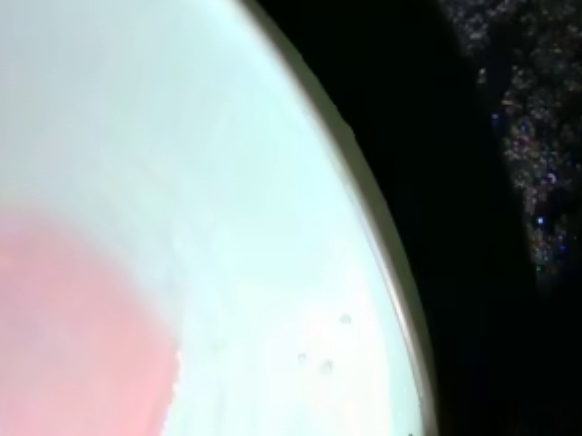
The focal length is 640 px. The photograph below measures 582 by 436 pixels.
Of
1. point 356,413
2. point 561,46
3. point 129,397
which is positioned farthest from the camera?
point 129,397

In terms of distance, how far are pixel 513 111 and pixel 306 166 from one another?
0.029 m

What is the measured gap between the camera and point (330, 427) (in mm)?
101

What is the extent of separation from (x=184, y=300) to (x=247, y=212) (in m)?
0.022

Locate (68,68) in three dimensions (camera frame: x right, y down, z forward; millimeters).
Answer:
(-34, -24, 111)

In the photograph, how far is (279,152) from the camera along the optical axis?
93 mm

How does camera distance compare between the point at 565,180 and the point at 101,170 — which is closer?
the point at 565,180

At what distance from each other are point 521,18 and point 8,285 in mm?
108

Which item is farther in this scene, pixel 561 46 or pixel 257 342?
pixel 257 342

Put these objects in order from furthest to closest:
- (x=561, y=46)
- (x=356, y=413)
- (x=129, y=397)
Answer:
(x=129, y=397) → (x=356, y=413) → (x=561, y=46)

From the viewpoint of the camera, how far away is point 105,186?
0.114m

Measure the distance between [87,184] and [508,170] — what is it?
0.232 feet

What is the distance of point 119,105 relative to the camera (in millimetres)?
108

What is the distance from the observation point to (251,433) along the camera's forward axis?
4.35 inches

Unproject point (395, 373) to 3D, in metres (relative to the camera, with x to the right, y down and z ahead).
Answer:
(0.015, 0.023, 0.091)

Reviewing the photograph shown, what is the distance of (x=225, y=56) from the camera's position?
0.309 ft

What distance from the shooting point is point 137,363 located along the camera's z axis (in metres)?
0.122

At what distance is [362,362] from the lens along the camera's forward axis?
9.4 cm

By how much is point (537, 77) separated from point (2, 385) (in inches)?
4.95

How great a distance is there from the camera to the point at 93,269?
122 millimetres

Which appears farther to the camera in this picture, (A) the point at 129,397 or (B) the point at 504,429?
(A) the point at 129,397

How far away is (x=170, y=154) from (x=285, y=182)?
0.82 inches

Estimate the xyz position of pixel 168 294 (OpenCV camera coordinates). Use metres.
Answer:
(-0.020, 0.013, 0.113)
